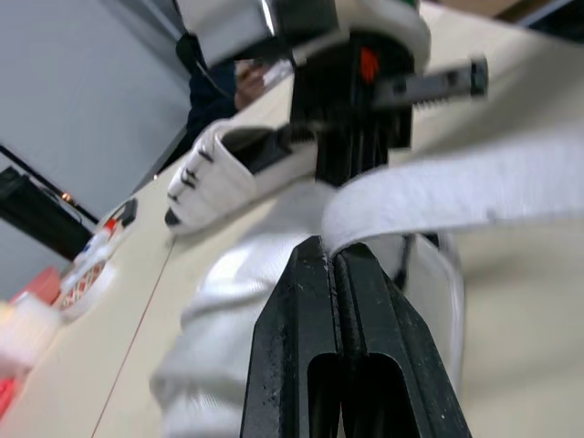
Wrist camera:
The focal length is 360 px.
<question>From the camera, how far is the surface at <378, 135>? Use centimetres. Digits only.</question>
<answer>16.0</answer>
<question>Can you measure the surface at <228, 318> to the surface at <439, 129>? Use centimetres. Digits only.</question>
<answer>19.7</answer>
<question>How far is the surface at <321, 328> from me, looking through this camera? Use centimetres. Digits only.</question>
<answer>6.1</answer>
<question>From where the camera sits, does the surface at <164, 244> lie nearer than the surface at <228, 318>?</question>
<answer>No</answer>
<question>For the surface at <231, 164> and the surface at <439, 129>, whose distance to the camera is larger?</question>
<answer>surface at <231, 164></answer>
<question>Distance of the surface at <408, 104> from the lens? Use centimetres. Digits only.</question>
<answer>14.2</answer>
